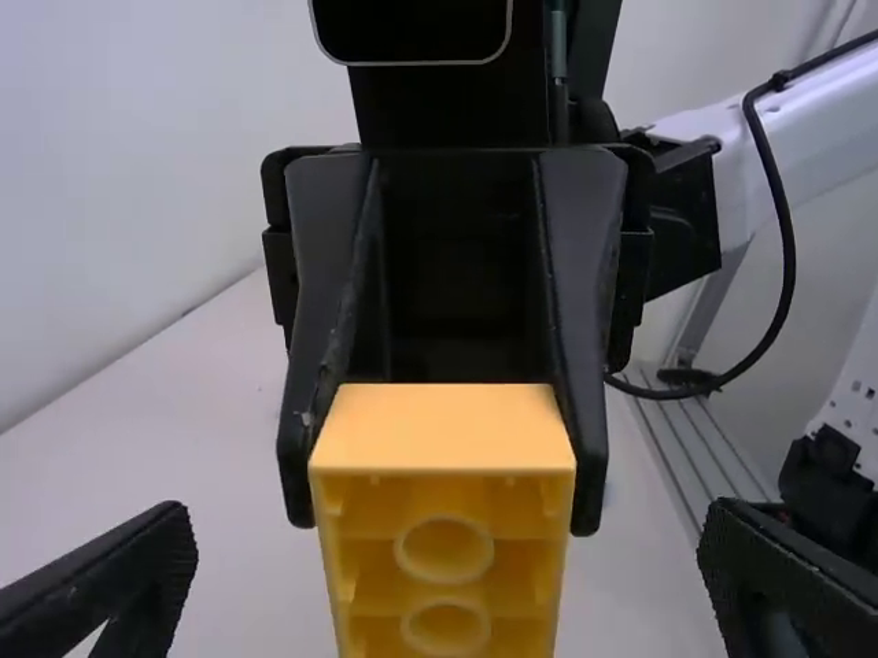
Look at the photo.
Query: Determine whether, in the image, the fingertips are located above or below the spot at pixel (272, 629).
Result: above
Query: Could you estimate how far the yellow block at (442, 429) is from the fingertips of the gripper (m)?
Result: 0.037
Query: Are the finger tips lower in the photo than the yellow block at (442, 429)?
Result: yes
